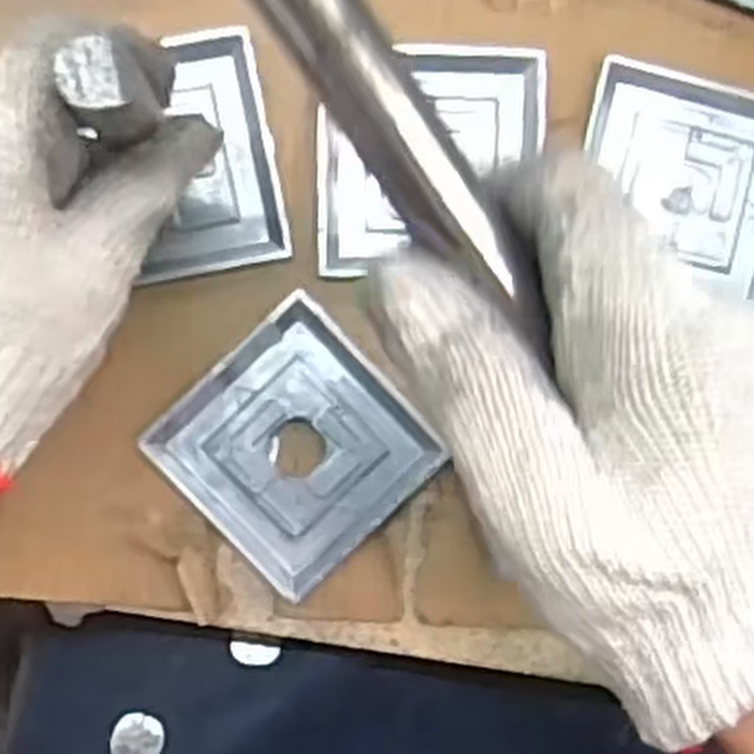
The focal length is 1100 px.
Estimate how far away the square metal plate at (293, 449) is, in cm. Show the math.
Opposite edges: (214, 365), (373, 536)
True span ≈ 9.4 cm
Apparent span = √((373 − 214)² + (536 − 365)²) = 233 px
Distance = focal length × true span ÷ apparent span = 1100 × 9.4 ÷ 233 = 44.4 cm
